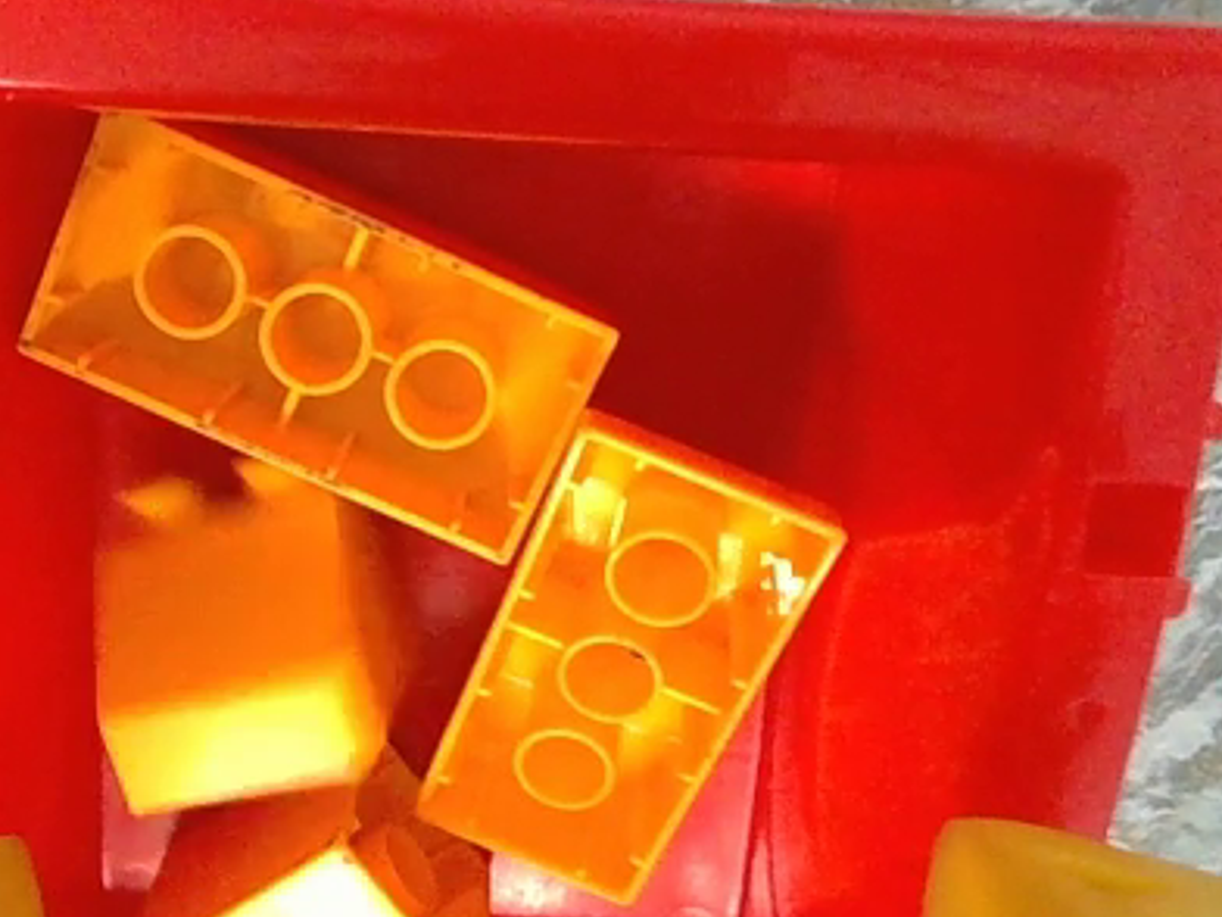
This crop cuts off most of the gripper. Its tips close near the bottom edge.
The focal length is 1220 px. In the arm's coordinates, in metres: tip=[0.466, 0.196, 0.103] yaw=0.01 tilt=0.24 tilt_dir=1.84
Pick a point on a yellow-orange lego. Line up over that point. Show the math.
Yellow-orange lego: at (665, 581)
Going straight down, the gripper lands at: (509, 622)
Error right in the picture ~ 0.018 m
Error up in the picture ~ 0.007 m
Picture right, in the arm's axes = (cos(yaw), sin(yaw)) = (cos(0.01), sin(0.01)) = (1.000, 0.010)
Picture up, in the arm's axes = (-sin(yaw), cos(yaw)) = (-0.010, 1.000)
Move = error right * picture right + error up * picture up = 0.018 * (1.000, 0.010) + 0.007 * (-0.010, 1.000) = (0.018, 0.007) m
Target = tip + move = (0.466, 0.196) + (0.018, 0.007) = (0.484, 0.203) m
Distance to move = sqrt(0.018**2 + 0.007**2) = 0.019 m
Lined up to begin with (within 0.02 m)? 0.019 < 0.02, so yes
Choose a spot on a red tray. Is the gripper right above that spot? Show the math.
Red tray: at (908, 263)
Going straight down, the gripper lands at: (509, 622)
Error right in the picture ~ 0.042 m
Error up in the picture ~ 0.044 m
Picture right, in the arm's axes = (cos(yaw), sin(yaw)) = (cos(0.01), sin(0.01)) = (1.000, 0.010)
Picture up, in the arm's axes = (-sin(yaw), cos(yaw)) = (-0.010, 1.000)
Move = error right * picture right + error up * picture up = 0.042 * (1.000, 0.010) + 0.044 * (-0.010, 1.000) = (0.042, 0.044) m
Target = tip + move = (0.466, 0.196) + (0.042, 0.044) = (0.508, 0.240) m
Distance to move = sqrt(0.042**2 + 0.044**2) = 0.061 m
Lined up (within 0.02 m)? 0.061 >= 0.02, so no
